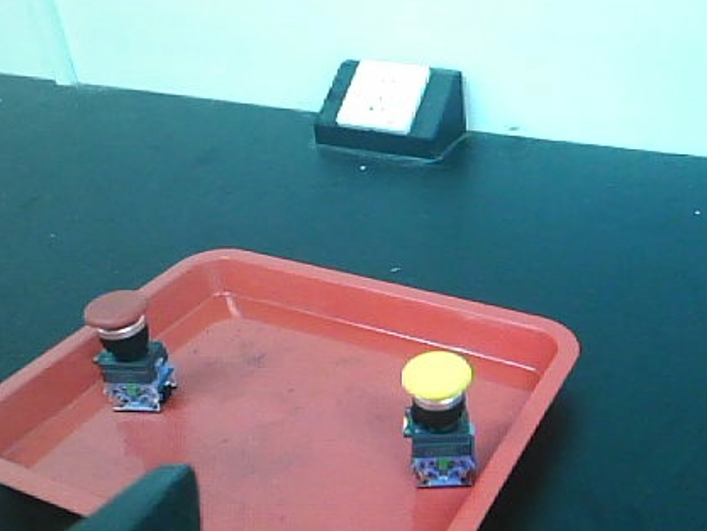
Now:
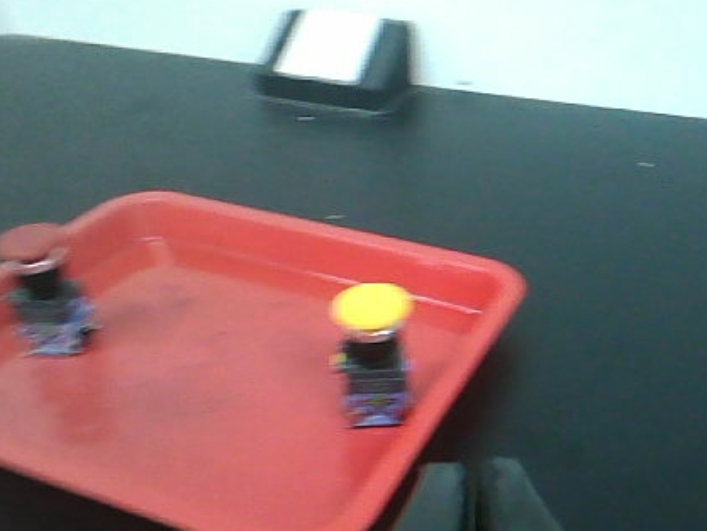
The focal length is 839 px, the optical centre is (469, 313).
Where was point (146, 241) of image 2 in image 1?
[217, 297]
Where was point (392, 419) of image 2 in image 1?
[459, 481]
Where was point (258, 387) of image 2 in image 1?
[329, 445]
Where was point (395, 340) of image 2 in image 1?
[460, 406]
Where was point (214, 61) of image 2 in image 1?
[272, 110]
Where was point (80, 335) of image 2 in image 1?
[161, 392]
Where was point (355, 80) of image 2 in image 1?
[409, 130]
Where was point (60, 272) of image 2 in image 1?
[142, 336]
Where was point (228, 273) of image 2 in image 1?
[295, 329]
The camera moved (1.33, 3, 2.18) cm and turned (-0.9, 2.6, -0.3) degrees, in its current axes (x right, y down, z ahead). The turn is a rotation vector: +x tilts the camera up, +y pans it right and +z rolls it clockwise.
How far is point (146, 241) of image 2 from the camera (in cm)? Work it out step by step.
Match in image 1: (217, 297)
Lens distortion: small
With the camera's turn undone = (217, 297) rotated by (0.9, -2.6, 0.3) degrees = (175, 282)
Shift in y = 282 - 241 = 41 px
Pixels from centre = 282 - 313 = -31 px
Depth = (focal length * move down - pixels from centre * move ahead) / shift = (839 * 3 - (-31) * 2.18) / 41 = (2517 - (-67.58)) / 41 = 2584.58 / 41 = 63.0 cm
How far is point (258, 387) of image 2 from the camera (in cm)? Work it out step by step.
Match in image 1: (329, 445)
Lens distortion: small
With the camera's turn undone = (329, 445) rotated by (0.9, -2.6, 0.3) degrees = (289, 432)
Shift in y = 432 - 387 = 45 px
Pixels from centre = 432 - 313 = 119 px
Depth = (focal length * move down - pixels from centre * move ahead) / shift = (839 * 3 - 119 * 2.18) / 45 = (2517 - 259.42) / 45 = 2257.58 / 45 = 50.2 cm
